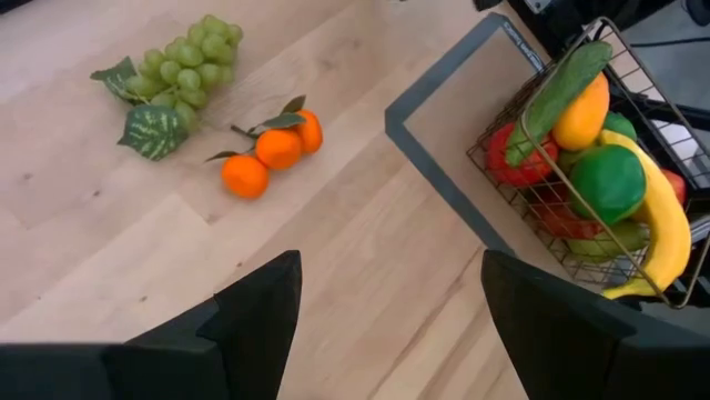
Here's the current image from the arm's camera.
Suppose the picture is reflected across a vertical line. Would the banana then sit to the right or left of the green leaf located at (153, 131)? Left
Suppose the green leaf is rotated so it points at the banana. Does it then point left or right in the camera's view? Right
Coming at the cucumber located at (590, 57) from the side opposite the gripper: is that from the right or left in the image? Right
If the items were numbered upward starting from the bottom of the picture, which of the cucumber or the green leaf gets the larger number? The cucumber
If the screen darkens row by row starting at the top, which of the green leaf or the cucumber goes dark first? The cucumber
